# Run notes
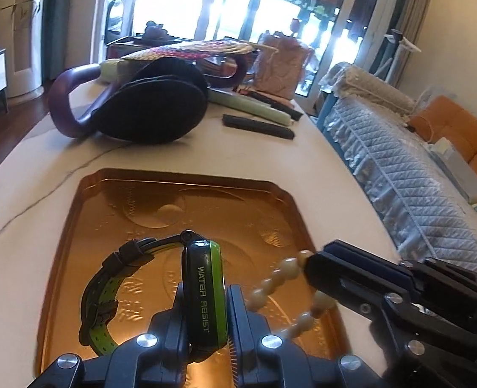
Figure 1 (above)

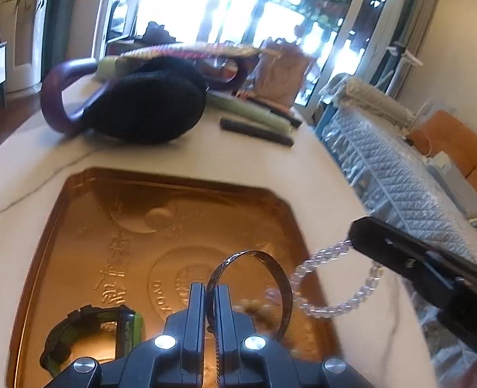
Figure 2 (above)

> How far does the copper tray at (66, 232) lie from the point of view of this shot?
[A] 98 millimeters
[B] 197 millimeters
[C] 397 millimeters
[B] 197 millimeters
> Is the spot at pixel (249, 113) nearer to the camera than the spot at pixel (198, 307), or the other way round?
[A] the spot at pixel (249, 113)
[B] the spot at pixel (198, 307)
[B] the spot at pixel (198, 307)
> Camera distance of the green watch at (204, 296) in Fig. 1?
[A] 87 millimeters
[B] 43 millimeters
[A] 87 millimeters
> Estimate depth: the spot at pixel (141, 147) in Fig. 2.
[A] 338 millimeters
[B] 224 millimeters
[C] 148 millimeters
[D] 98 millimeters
[A] 338 millimeters
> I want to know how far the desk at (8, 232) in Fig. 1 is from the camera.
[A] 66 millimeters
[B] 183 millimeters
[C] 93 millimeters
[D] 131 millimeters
[B] 183 millimeters
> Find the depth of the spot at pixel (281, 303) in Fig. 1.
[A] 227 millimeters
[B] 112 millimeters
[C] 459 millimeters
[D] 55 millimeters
[A] 227 millimeters
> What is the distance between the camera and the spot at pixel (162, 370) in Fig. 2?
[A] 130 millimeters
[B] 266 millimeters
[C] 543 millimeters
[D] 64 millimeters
[D] 64 millimeters
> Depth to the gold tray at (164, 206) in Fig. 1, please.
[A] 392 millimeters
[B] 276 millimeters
[B] 276 millimeters
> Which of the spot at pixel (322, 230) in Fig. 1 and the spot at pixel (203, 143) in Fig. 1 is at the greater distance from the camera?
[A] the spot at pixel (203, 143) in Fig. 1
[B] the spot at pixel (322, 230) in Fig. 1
[A] the spot at pixel (203, 143) in Fig. 1
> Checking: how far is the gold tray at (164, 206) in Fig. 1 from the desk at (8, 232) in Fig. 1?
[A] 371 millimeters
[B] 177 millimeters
[B] 177 millimeters
